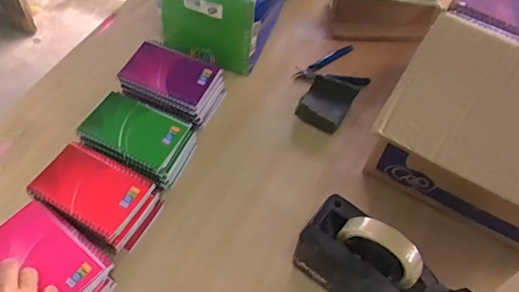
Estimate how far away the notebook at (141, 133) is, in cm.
63.9
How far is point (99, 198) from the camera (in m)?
0.581
